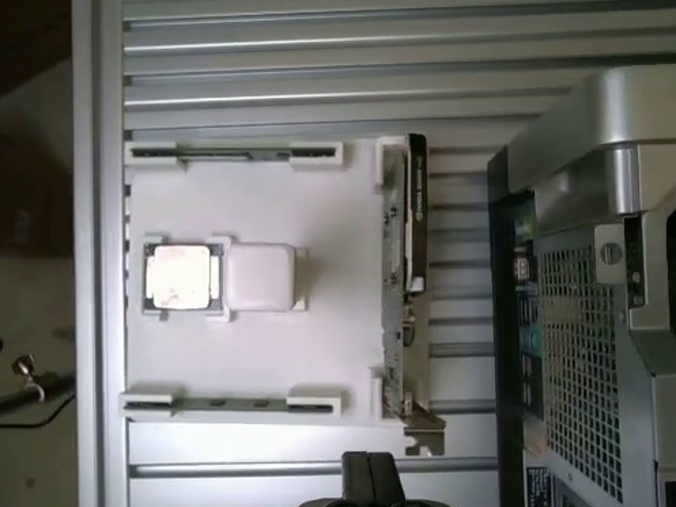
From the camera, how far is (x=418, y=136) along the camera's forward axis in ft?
1.00

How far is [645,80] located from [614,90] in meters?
0.01

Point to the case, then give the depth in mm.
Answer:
(573, 343), 272 mm

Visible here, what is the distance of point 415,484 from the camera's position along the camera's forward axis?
0.37m

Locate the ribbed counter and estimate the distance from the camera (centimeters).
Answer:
(302, 30), 38.9 centimeters

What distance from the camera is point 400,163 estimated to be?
1.004 feet

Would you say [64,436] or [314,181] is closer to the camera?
[314,181]

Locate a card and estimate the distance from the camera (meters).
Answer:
(404, 275), 0.293 meters

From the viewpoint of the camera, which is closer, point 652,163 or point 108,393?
point 652,163

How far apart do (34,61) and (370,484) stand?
4.703 feet

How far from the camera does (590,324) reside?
0.818 ft

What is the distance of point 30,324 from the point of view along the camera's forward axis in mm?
1257

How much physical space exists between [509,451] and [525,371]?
57mm

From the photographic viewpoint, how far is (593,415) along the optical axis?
249 mm

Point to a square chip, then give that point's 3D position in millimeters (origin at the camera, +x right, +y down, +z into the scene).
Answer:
[182,275], at (-104, 15, 356)

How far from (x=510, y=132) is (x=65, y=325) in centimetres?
119.1

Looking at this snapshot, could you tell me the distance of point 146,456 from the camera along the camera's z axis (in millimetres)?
370

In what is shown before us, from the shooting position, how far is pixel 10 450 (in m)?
1.24

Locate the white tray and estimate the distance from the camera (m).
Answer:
[329,214], 0.369 m

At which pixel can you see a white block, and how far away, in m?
[264,277], 0.225 m

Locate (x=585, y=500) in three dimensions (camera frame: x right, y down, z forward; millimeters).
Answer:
(120, 121, 257)

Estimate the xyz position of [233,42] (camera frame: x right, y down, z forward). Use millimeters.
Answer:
(-76, -153, 389)

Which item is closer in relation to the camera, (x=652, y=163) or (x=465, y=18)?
(x=652, y=163)
